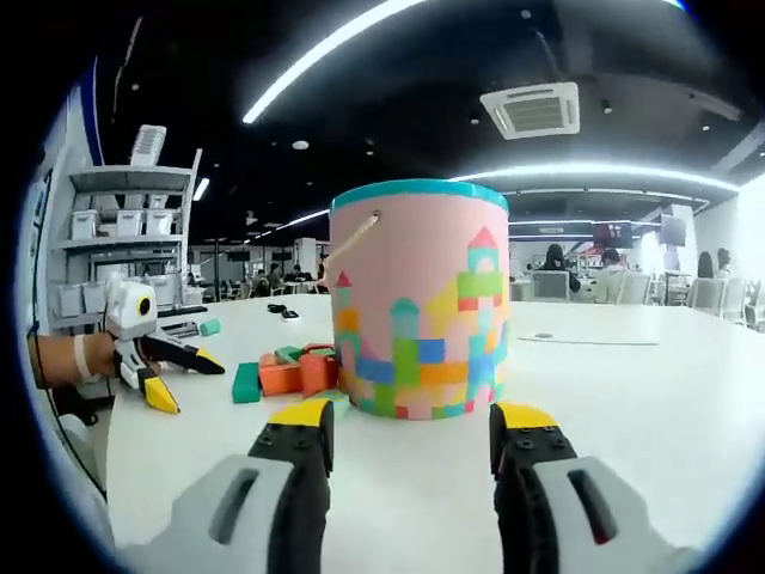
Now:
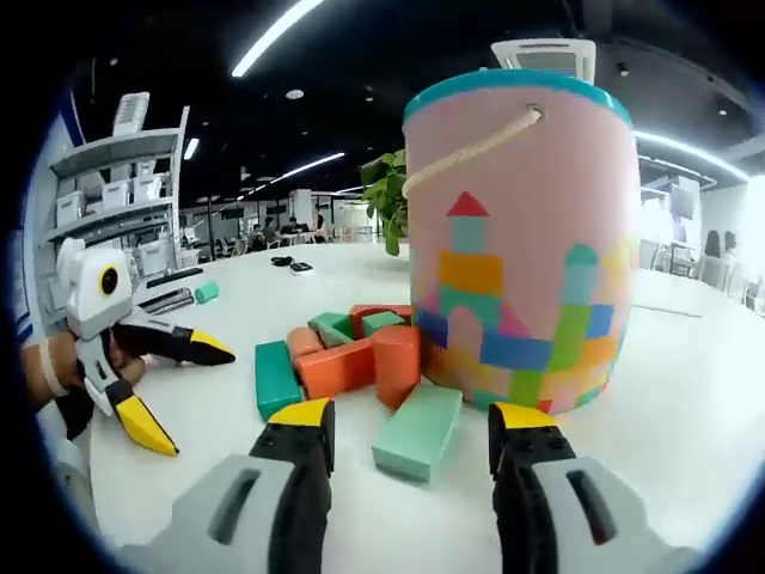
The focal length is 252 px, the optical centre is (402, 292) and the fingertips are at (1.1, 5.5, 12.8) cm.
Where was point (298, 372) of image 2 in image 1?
[260, 380]
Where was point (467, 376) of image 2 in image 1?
[351, 386]
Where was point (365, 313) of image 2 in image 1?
[313, 348]
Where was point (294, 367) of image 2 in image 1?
[259, 377]
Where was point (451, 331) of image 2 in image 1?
[342, 357]
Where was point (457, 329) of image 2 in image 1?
[344, 356]
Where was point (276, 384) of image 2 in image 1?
[247, 387]
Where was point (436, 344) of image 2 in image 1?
[340, 366]
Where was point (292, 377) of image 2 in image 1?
[257, 383]
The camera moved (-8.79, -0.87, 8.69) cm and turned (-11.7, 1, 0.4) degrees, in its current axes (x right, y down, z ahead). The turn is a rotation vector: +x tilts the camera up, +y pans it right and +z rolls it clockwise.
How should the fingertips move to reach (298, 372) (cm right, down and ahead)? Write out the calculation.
Same point in image 1: (260, 380)
Lens distortion: too large to triangulate
Estimated depth ≈ 15.8 cm
Right of the camera ≈ -7.3 cm
Down from the camera ≈ 5.6 cm
From the fingertips = (right, down, depth) − fingertips = (-7.3, 5.6, 15.8) − (1.1, 5.5, 12.8) = (-8.4, 0.1, 3.0) cm
Between the fingers? no
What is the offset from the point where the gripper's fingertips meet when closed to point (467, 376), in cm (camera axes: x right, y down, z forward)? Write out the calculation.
Same point in image 1: (351, 386)
Lens distortion: too large to triangulate
Estimated depth ≈ 14.2 cm
Right of the camera ≈ 3.9 cm
Down from the camera ≈ 5.0 cm
From the fingertips = (right, down, depth) − fingertips = (3.9, 5.0, 14.2) − (1.1, 5.5, 12.8) = (2.8, -0.5, 1.4) cm
Between the fingers? maybe
